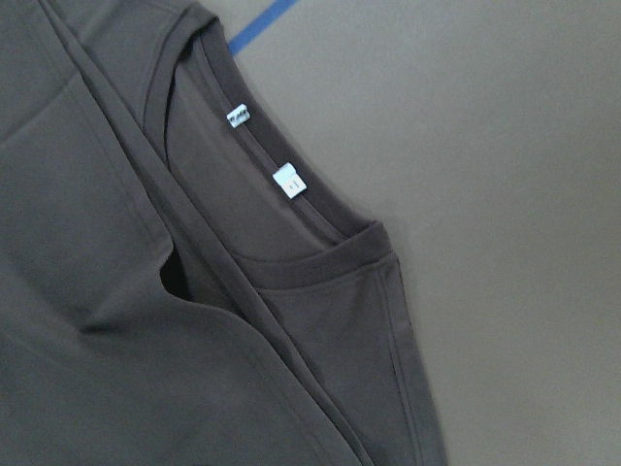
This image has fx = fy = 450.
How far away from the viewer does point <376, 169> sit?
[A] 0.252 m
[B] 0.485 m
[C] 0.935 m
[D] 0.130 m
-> [A] 0.252 m
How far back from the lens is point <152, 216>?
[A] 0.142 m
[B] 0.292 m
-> [B] 0.292 m
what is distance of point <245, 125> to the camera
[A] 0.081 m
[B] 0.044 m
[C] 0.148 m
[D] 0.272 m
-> [D] 0.272 m
